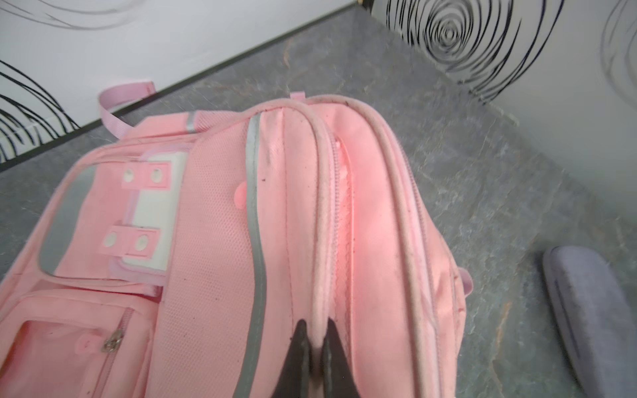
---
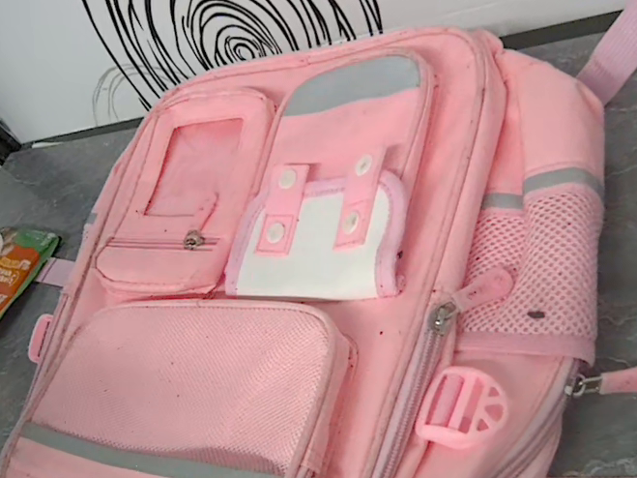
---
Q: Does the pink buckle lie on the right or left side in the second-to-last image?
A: Left
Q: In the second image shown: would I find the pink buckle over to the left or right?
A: Right
